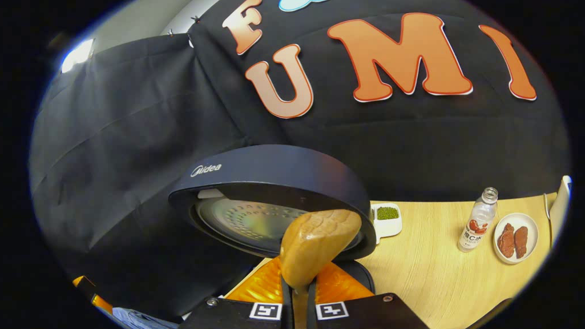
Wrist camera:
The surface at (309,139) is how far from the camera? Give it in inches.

27.5

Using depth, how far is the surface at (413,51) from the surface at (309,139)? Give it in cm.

52.3

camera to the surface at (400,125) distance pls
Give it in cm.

48.0

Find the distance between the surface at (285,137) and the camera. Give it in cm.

76.0

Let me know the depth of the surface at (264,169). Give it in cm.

10.0

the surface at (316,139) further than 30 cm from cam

yes

